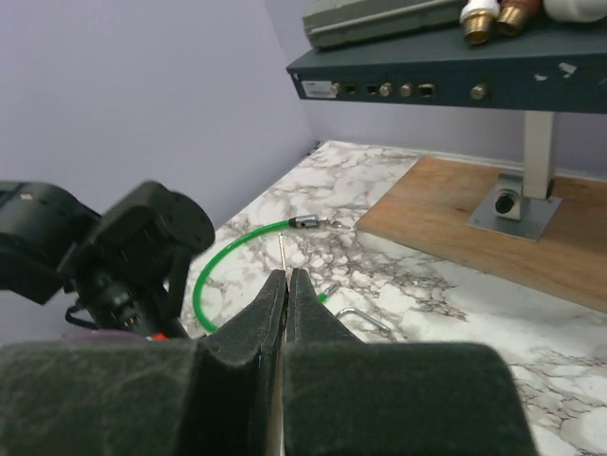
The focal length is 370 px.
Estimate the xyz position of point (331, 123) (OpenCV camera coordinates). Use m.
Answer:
(0.065, -0.270, 0.948)

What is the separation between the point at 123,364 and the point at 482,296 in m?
0.515

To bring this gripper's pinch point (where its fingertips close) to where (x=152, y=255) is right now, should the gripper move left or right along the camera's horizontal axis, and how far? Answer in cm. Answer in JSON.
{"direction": "left", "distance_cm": 11.0}

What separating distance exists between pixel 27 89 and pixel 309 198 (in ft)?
1.718

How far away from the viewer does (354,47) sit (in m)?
0.406

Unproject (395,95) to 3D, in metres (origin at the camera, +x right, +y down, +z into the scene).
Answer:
(0.085, -0.129, 0.356)

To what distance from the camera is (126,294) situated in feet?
0.964

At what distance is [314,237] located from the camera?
0.690 m

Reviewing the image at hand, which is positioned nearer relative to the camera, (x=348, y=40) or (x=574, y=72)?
(x=574, y=72)

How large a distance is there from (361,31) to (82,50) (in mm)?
504

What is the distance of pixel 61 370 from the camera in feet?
0.108

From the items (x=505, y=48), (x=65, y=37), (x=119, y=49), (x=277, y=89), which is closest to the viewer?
(x=505, y=48)

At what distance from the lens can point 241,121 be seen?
863 millimetres

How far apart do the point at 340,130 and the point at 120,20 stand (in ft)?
1.710

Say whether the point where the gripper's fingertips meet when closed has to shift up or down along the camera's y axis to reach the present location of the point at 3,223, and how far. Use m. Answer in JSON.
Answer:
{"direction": "up", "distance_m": 0.024}

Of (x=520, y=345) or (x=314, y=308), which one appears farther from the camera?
(x=520, y=345)

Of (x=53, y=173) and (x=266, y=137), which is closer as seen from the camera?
(x=53, y=173)

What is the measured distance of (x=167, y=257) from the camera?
0.279 meters

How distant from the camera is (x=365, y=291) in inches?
21.78

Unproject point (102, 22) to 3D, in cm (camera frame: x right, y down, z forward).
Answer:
(-35.0, -35.7, 63.4)

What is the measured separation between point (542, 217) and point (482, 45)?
328mm

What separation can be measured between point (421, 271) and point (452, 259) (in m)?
0.047

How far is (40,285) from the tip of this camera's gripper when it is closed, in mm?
225

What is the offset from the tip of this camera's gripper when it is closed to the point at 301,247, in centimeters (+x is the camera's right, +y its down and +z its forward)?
(-0.3, 1.2, 53.4)

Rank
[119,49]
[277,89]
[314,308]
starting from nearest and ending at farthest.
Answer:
[314,308]
[119,49]
[277,89]

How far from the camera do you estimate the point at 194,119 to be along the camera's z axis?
2.583 feet

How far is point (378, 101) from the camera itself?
1.239 feet
